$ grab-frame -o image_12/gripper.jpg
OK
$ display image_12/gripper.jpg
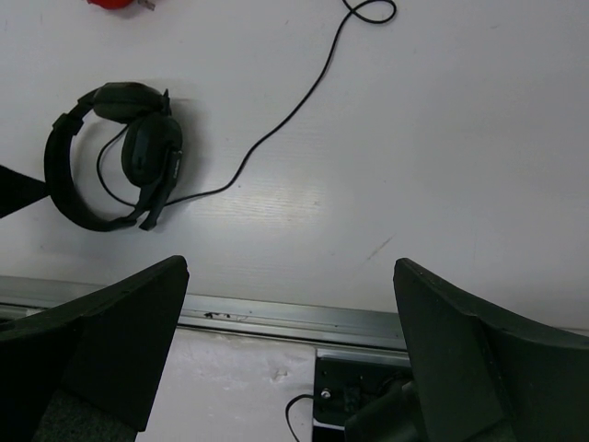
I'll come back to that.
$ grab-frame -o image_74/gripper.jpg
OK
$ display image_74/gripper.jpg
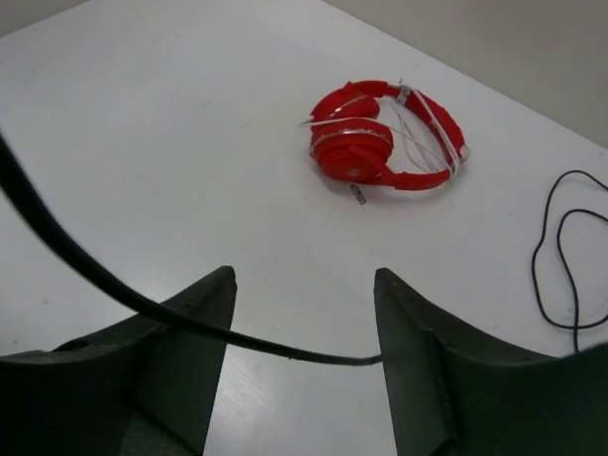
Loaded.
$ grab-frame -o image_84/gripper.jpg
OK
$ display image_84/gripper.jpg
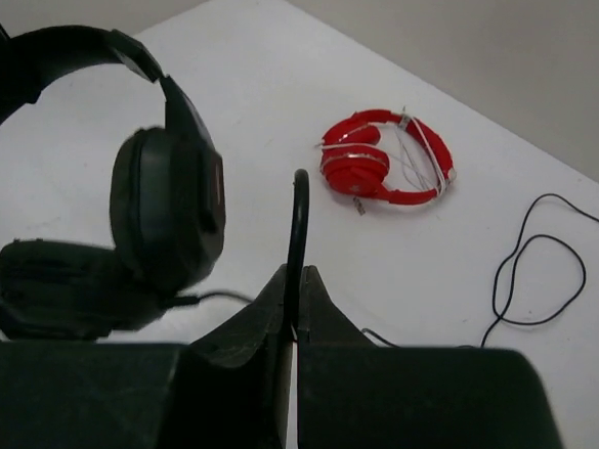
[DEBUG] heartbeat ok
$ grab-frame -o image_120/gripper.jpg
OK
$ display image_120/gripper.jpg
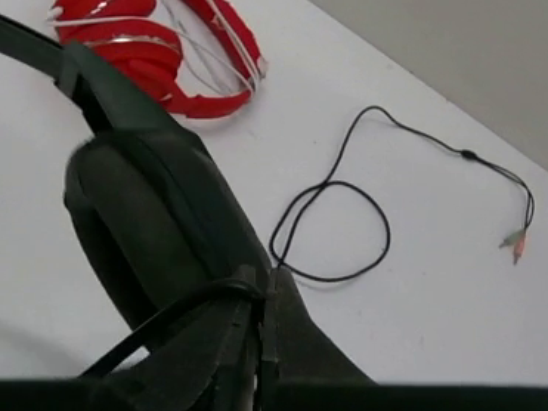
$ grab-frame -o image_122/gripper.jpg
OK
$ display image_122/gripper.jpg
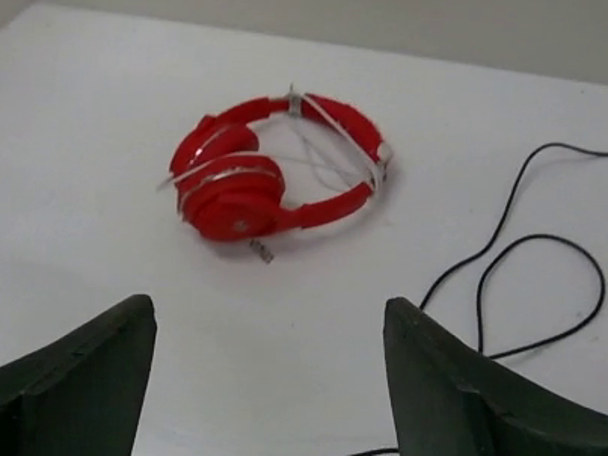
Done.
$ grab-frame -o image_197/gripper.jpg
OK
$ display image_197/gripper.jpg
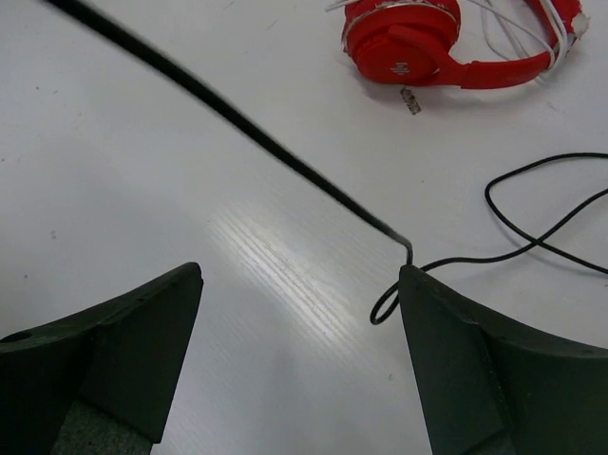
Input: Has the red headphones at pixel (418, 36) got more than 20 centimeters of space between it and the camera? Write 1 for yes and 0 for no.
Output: 1
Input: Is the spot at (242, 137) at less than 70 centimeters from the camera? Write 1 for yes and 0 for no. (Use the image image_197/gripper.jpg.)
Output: 1
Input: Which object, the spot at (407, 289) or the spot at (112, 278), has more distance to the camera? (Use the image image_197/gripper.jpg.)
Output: The spot at (112, 278) is farther.
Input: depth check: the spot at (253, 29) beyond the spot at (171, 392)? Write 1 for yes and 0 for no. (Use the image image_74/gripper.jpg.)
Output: 1
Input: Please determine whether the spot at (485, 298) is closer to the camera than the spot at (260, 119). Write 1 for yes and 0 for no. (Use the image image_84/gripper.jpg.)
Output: 1
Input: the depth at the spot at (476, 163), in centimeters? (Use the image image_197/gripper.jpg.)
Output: Close to 29.7 centimeters.
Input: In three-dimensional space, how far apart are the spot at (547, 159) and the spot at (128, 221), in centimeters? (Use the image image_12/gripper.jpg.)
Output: Roughly 48.7 centimeters in a straight line.
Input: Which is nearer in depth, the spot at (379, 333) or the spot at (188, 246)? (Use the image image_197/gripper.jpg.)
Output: The spot at (379, 333), by the look of it.
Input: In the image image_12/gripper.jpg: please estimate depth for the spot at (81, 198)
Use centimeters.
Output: Roughly 49.3 centimeters.
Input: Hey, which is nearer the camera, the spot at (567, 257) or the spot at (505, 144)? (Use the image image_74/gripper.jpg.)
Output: the spot at (567, 257)
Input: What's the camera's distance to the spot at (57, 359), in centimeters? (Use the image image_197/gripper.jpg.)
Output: 6.7 centimeters, roughly.
